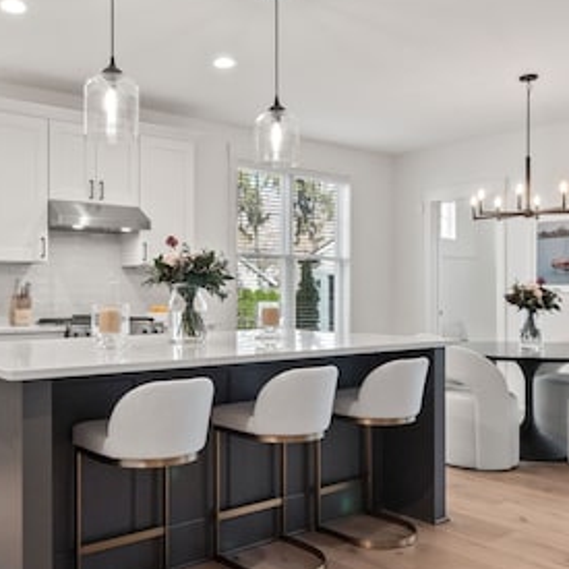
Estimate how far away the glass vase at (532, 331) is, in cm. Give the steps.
Opposite edges: (531, 311), (531, 351)
Physical span ~ 31.1 cm
Span in pixels = 351 - 311 = 40 px
Focal length ~ 720 px
Depth = focal length * physical span / span in pixels = 720 * 31.1 / 40 = 559.8 cm
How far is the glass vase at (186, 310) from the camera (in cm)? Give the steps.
Opposite edges: (183, 284), (182, 343)
Physical span ~ 27.5 cm
Span in pixels = sqrt((183 - 182)**2 + (343 - 284)**2) = 59 px
Depth = focal length * physical span / span in pixels = 720 * 27.5 / 59 = 335.6 cm
